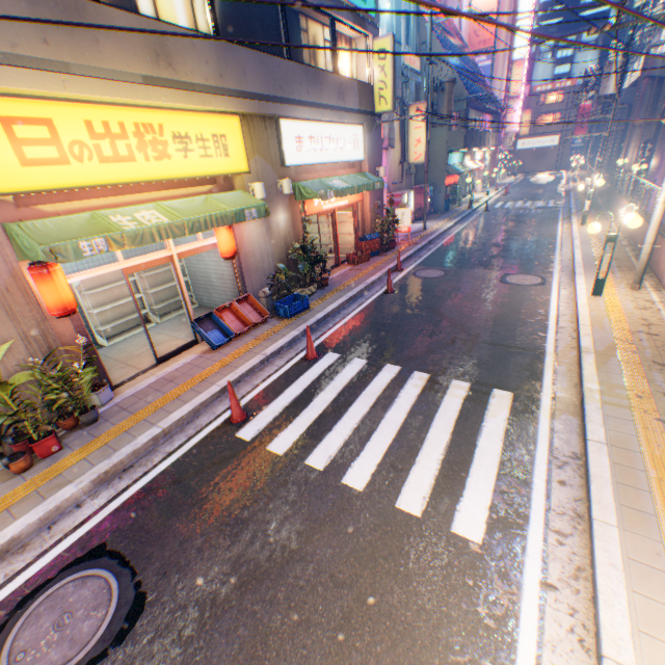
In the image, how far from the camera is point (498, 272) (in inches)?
491

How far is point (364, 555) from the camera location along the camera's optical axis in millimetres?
3889

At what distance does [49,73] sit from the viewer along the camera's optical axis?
530 centimetres

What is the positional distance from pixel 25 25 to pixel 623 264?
16.1m

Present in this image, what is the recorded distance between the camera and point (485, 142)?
29.7m

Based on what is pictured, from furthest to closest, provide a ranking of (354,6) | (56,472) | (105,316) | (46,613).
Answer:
(354,6)
(105,316)
(56,472)
(46,613)

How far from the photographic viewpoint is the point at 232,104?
8.24 meters

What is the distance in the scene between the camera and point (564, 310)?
9102 mm

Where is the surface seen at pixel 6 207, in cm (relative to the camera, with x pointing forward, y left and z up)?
(534, 523, 201)

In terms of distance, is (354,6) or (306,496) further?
(354,6)

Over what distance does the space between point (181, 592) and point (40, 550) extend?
7.17 feet

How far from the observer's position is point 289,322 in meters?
9.60

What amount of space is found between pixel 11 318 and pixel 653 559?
29.7 ft

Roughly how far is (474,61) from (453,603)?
45.9 metres

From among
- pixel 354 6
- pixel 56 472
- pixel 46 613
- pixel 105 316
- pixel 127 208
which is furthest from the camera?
pixel 354 6

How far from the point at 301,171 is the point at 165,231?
6.65 m

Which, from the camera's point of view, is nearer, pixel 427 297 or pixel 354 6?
pixel 427 297

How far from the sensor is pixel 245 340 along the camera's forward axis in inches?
348

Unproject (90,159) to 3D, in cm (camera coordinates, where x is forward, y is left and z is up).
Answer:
(606, 440, 315)

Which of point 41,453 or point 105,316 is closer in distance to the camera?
point 41,453

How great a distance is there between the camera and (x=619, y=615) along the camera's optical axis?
9.89 feet

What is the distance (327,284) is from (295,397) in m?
6.34

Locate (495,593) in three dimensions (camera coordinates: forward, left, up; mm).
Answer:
(3430, -1677, -2696)
